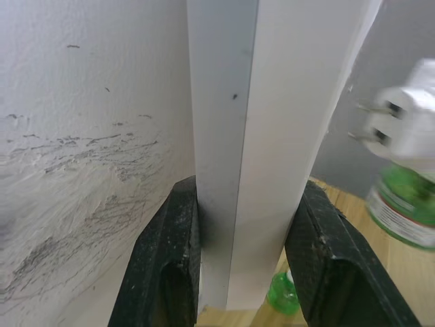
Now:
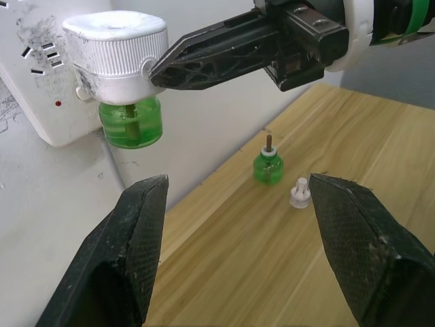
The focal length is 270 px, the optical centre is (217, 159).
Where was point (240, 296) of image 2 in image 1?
out of view
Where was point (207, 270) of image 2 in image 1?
out of view
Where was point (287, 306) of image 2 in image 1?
out of view
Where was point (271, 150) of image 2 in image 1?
hidden
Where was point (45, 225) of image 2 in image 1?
out of view
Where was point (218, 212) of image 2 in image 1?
out of view
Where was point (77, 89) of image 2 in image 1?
hidden
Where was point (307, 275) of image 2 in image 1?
out of view
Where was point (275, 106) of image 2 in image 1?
hidden
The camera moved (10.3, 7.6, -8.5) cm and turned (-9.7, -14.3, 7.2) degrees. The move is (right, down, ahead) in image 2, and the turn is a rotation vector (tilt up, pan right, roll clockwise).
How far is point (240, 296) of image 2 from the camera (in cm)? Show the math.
Same point in image 1: out of view, so can't triangulate
Depth by eye: about 27.8 cm
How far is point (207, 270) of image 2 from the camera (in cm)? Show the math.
Same point in image 1: out of view, so can't triangulate
Depth by eye: about 30.5 cm
